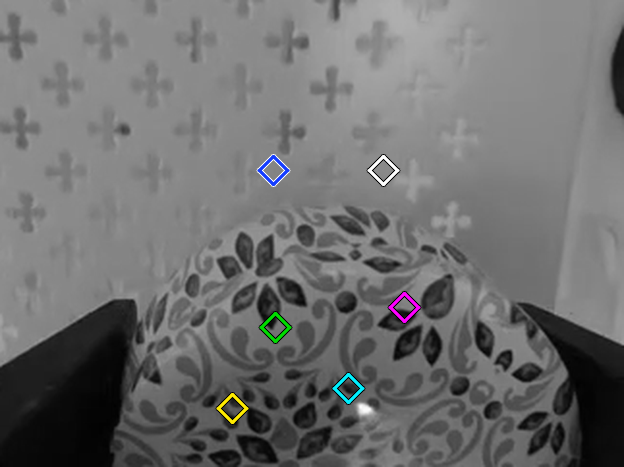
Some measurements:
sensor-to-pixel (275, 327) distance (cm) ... 7.4
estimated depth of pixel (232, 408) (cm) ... 7.6
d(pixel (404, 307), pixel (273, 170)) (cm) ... 5.8
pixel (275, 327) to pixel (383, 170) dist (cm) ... 6.0
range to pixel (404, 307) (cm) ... 7.5
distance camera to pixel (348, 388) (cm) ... 7.6
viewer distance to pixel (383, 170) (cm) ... 12.6
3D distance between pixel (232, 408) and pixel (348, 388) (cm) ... 1.4
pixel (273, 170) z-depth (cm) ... 12.5
